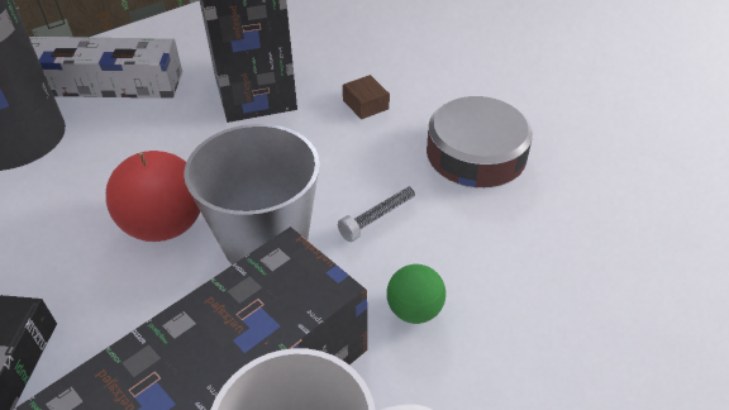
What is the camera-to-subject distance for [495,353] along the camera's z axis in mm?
439

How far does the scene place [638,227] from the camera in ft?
1.693

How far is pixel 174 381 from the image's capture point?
35.3cm

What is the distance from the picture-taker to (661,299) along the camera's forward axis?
0.468m

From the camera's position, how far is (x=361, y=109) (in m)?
0.600

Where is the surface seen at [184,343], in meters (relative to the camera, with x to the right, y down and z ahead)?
(-0.098, 0.076, 0.369)

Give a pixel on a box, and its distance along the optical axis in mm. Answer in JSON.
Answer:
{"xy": [246, 22], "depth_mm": 545}

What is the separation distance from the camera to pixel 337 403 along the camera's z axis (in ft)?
1.141

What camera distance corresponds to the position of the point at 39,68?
55.8cm

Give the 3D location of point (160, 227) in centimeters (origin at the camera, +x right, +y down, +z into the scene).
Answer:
(-14.2, 1.6, 47.6)

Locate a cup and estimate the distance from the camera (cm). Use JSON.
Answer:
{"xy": [253, 182], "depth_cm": 50.9}

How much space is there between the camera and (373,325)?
455mm
